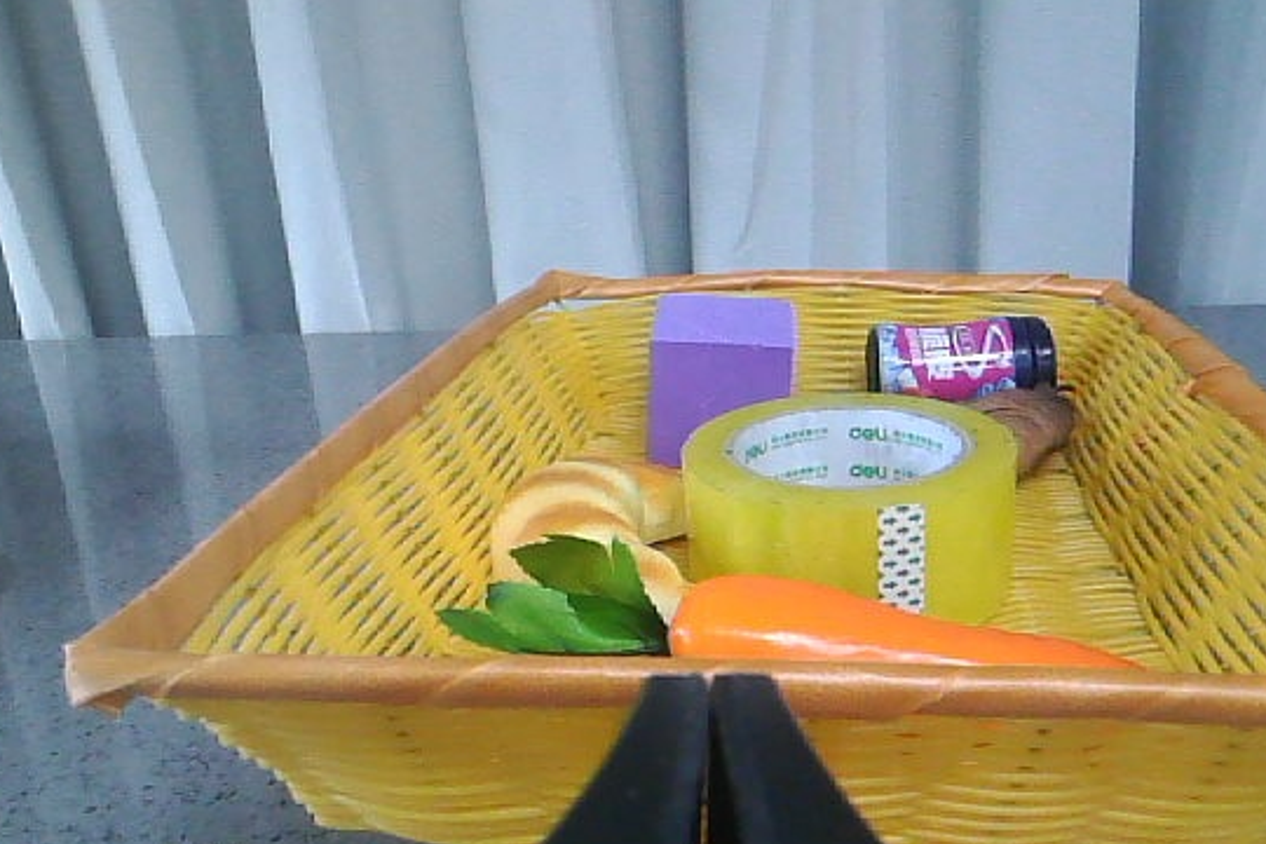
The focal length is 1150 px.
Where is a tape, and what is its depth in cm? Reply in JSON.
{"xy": [863, 493], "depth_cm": 34.0}
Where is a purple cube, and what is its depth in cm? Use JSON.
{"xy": [723, 350], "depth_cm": 46.6}
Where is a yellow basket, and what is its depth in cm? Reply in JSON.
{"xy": [1201, 540], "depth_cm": 35.7}
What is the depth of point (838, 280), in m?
0.563
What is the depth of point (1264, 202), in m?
0.705
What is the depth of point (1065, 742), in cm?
22.6
